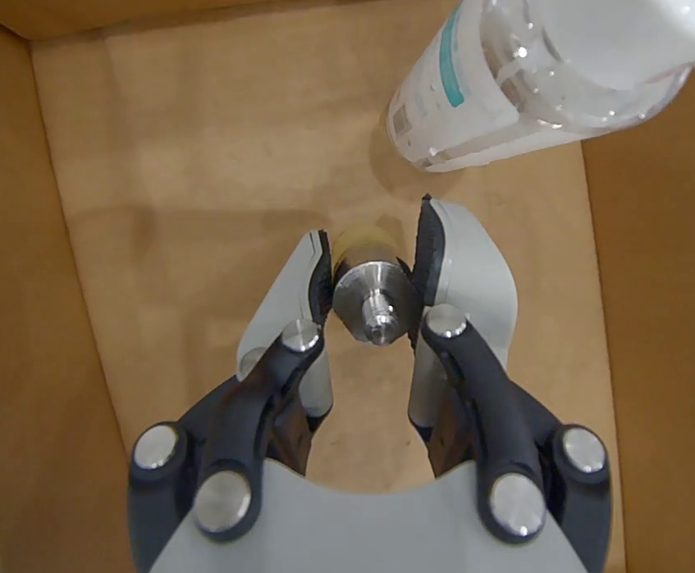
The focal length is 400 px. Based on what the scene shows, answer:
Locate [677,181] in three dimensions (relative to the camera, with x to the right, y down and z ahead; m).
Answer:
(0.111, -0.034, 0.115)

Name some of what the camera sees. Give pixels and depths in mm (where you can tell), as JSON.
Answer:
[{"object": "small metal cylinder", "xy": [373, 300], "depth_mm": 105}, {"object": "clear bottle", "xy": [532, 61]}]

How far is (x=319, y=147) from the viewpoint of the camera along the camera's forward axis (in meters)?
0.146

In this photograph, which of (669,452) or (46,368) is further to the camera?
(669,452)

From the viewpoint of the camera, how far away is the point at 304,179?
148mm

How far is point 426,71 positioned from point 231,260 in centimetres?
9.9

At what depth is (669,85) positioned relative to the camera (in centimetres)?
5.3

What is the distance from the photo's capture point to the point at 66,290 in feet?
0.470

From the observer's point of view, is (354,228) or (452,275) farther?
(354,228)

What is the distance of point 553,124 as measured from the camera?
6.3cm

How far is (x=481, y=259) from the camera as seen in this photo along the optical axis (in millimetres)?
101

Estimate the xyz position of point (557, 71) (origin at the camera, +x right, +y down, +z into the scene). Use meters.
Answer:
(0.032, -0.033, 0.053)

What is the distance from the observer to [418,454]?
6.85 inches

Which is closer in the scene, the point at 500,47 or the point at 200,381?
the point at 500,47

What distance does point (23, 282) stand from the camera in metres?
0.124

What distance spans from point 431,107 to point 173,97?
0.099 metres

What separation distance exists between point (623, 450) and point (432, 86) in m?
0.191

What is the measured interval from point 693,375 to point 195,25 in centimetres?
22.2
